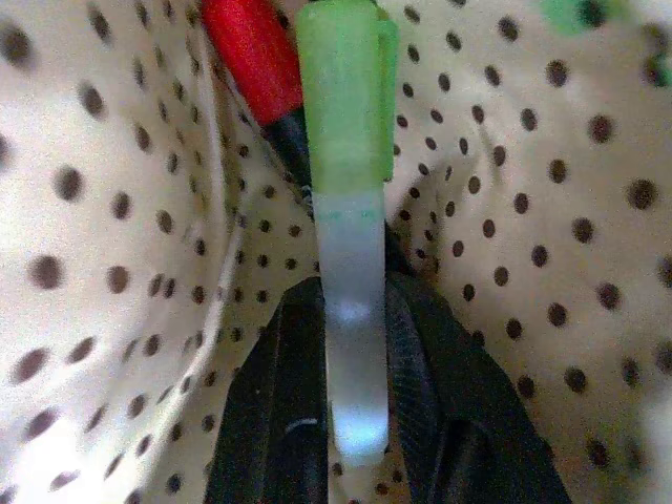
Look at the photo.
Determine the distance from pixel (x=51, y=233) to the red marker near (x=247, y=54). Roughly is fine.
3 in
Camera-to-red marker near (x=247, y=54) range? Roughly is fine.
4 in
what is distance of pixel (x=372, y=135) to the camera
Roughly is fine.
3 in
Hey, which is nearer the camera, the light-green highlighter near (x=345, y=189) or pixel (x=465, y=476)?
Pixel (x=465, y=476)
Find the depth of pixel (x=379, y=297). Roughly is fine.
4 in
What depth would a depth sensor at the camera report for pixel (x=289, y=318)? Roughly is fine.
3 in
